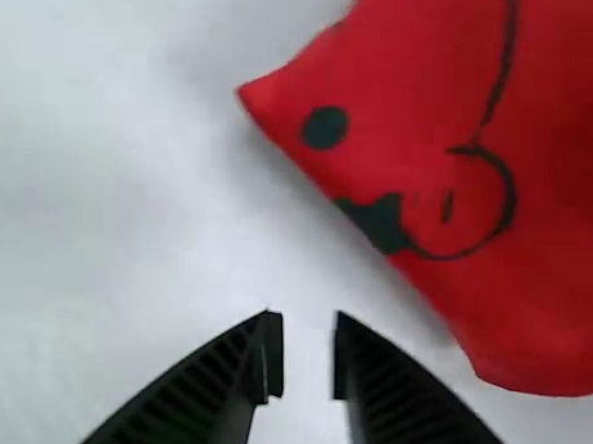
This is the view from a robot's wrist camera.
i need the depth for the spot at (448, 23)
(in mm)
Roughly 159 mm.
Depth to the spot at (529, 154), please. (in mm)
Roughly 171 mm.
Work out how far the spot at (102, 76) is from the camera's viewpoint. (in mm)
The camera is 168 mm from the spot at (102, 76).
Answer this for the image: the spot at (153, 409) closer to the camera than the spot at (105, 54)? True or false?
true
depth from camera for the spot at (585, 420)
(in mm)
The camera is 205 mm from the spot at (585, 420).
